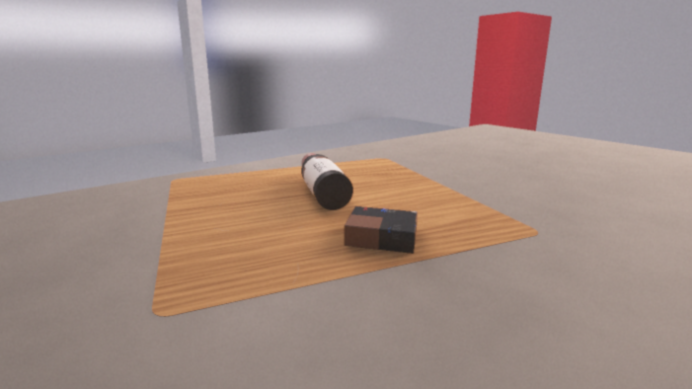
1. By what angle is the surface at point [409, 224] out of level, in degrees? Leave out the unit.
0
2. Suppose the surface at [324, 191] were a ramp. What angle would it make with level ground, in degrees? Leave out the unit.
90
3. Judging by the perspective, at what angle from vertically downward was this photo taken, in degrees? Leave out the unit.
70
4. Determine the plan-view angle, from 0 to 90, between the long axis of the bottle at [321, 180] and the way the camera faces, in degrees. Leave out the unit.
17
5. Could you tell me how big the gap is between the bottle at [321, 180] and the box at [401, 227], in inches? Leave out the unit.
1.8
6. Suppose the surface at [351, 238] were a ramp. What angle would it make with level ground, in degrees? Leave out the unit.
90
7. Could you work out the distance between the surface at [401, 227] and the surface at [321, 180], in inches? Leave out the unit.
4.8
